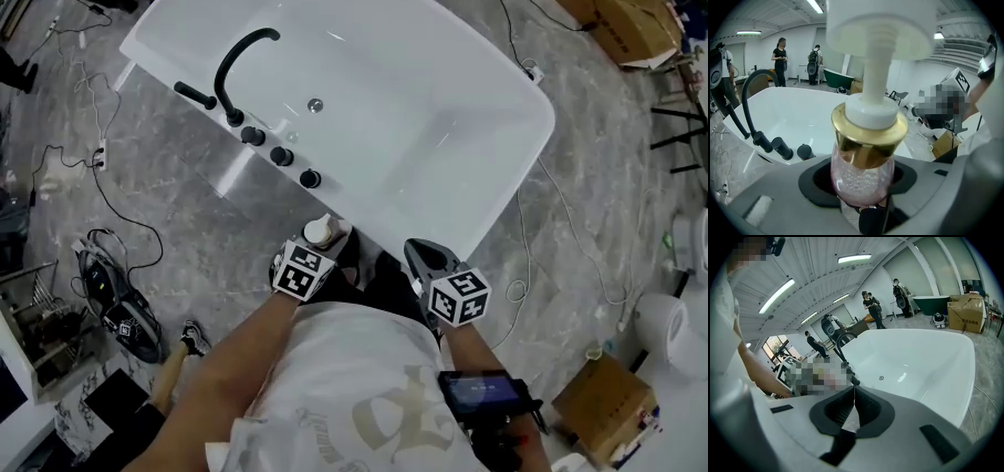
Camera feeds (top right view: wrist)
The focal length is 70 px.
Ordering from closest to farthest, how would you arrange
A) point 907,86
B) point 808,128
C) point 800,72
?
point 808,128 < point 800,72 < point 907,86

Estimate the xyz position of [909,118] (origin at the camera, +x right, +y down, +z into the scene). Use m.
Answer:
(1.917, 0.040, 2.291)

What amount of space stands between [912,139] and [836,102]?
6.637 ft

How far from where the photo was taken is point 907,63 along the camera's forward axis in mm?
2595

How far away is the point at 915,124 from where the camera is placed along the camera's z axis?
217.0 cm

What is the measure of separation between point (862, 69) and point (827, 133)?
356.4cm

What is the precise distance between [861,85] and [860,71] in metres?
1.55

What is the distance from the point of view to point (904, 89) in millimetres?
3360

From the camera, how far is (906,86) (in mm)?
3268

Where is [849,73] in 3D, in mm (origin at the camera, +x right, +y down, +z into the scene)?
(-345, -2067, 3099)

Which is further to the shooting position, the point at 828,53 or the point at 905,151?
the point at 828,53

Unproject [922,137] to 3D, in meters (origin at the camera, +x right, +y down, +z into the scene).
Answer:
(2.035, 0.624, 1.740)

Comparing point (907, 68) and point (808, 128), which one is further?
point (907, 68)

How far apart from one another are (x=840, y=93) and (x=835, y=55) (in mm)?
2101

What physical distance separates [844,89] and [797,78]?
2247mm

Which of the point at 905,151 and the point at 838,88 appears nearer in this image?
the point at 905,151

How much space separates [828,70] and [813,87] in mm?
866

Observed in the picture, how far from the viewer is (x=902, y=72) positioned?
113.57 inches

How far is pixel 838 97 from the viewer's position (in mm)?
755

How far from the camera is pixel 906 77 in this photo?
3001 mm

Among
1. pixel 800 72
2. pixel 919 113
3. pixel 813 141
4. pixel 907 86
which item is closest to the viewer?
pixel 919 113

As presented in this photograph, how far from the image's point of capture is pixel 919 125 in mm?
2275

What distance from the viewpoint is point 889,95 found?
90.65 inches
